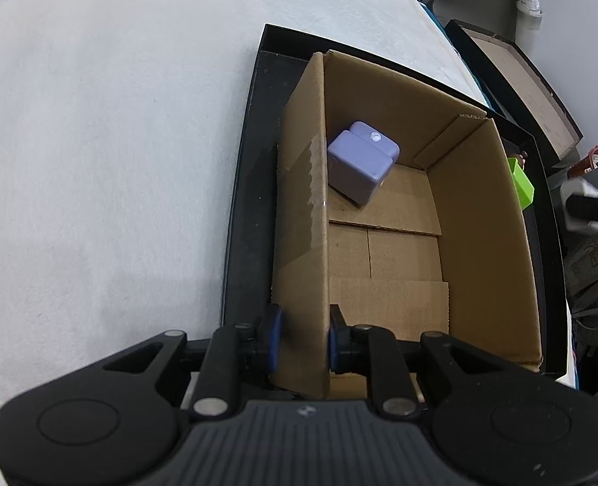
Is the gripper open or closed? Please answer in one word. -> Open
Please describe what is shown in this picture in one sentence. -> A black gripper is positioned at the edge of an open cardboard box holding a purple object, with the box resting in a black tray beside a white surface.
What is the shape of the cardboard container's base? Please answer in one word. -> Rectangular
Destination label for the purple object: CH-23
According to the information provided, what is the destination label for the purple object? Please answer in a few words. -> CH-23
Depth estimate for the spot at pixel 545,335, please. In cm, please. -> Approx. 32.7 cm.
